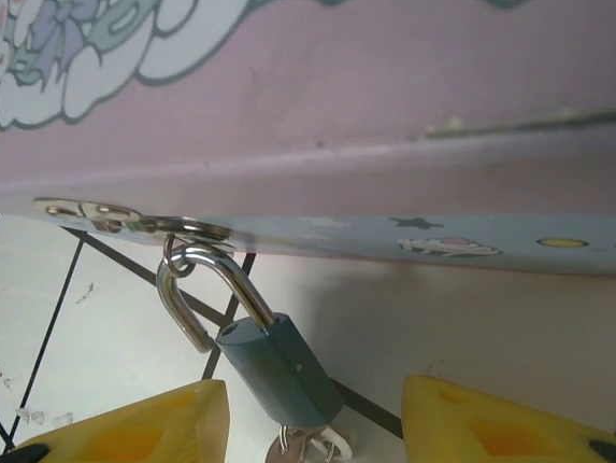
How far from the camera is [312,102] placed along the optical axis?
0.038 metres

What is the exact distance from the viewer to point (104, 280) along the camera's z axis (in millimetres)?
174

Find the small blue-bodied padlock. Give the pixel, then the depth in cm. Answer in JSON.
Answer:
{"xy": [280, 370], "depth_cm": 8.6}

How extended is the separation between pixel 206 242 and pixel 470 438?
0.063 meters

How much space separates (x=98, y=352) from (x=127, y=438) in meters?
0.109

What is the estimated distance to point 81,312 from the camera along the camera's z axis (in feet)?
0.585

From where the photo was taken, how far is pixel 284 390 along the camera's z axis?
0.088 metres

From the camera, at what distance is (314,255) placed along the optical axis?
11.7 cm

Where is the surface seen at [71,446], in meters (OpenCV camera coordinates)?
(-0.036, 0.033, 0.063)

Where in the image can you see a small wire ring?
[331,450]

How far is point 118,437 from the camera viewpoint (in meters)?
0.070

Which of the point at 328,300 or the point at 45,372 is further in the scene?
the point at 45,372

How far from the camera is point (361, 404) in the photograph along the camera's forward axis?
10.2 centimetres

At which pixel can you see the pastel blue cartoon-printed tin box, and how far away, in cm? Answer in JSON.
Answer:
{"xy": [339, 110], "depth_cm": 3.7}

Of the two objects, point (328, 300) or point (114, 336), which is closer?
point (328, 300)

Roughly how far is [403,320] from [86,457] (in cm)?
7.0

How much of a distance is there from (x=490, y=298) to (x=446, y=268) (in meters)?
0.012

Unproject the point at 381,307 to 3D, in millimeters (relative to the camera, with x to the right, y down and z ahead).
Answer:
(18, 19, 106)

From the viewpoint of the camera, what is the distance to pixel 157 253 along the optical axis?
158 millimetres

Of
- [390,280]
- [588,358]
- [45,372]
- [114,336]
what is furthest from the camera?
[45,372]

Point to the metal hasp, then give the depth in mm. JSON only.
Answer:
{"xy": [194, 230], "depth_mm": 88}
